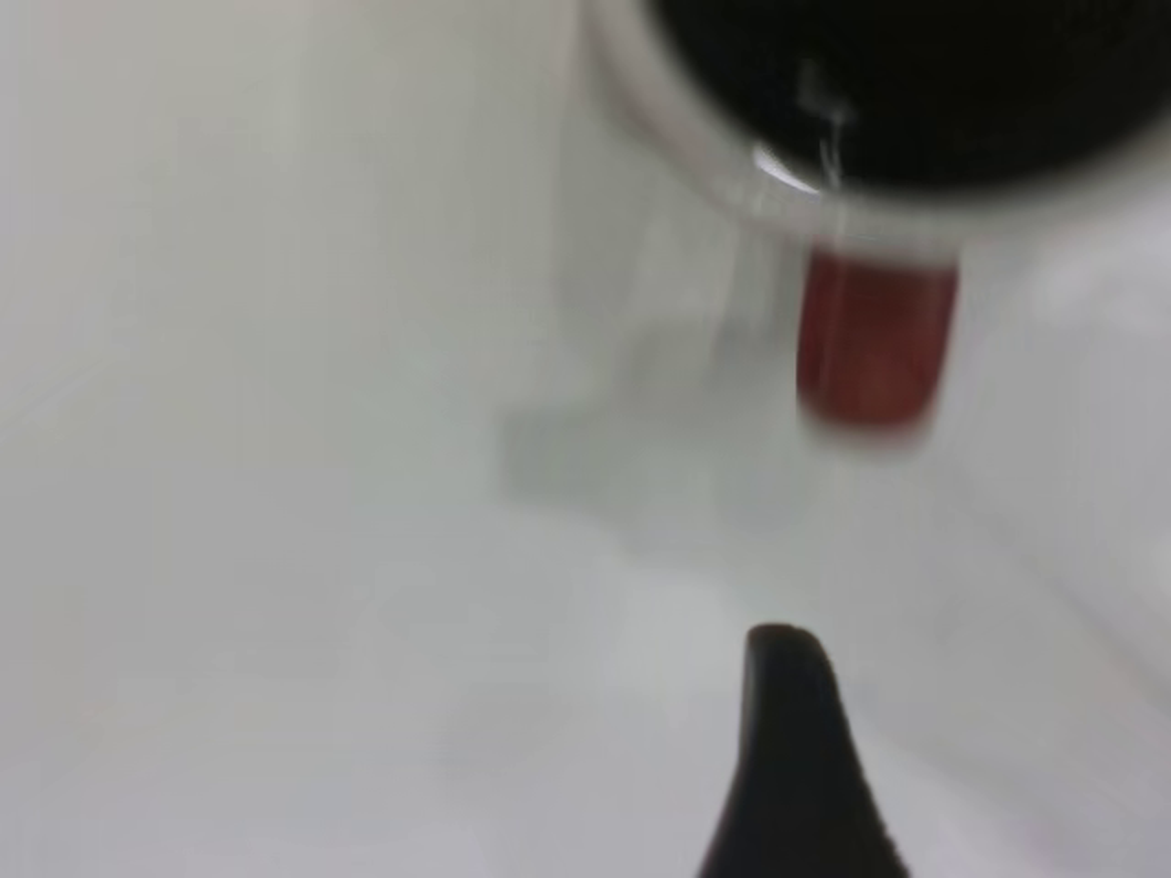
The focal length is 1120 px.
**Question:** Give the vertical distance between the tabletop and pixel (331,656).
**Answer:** 0.0 centimeters

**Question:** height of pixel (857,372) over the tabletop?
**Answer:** 4.3 centimeters

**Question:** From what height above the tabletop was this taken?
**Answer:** 24.1 centimeters

